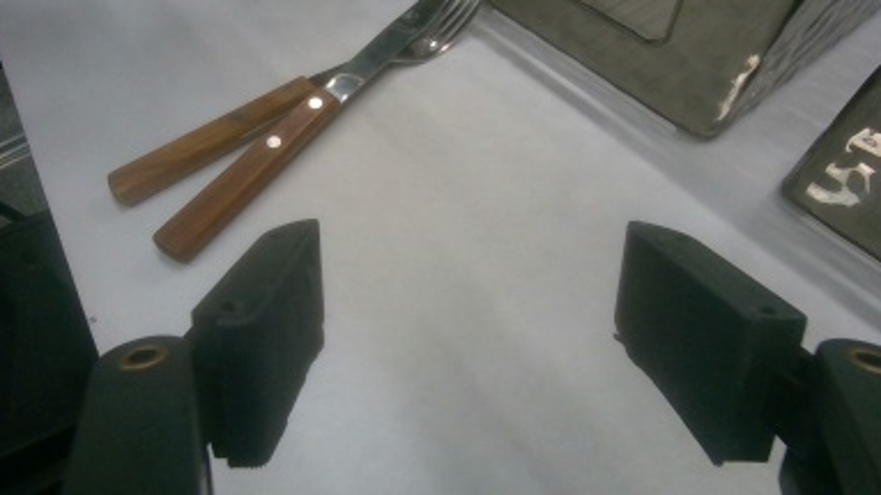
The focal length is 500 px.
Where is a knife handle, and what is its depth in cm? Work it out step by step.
Pixel: (201, 146)
Edges: (112, 192), (310, 93)
Span in pixels = √((310 − 112)² + (192 − 93)²) = 221 px
Actual span ≈ 9.4 cm
Distance from the camera = focal length × actual span / span in pixels = 500 × 9.4 / 221 = 21.3 cm
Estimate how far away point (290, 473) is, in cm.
15.3
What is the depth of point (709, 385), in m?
0.073
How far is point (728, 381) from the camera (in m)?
0.069
